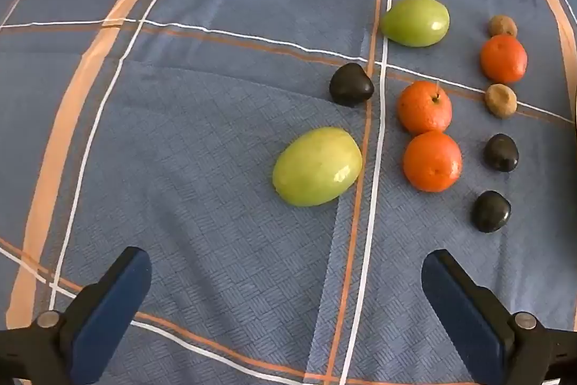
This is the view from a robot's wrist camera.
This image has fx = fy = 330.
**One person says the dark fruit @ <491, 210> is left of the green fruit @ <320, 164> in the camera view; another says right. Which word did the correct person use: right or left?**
right

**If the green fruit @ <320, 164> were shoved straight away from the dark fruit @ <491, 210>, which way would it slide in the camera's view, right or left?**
left

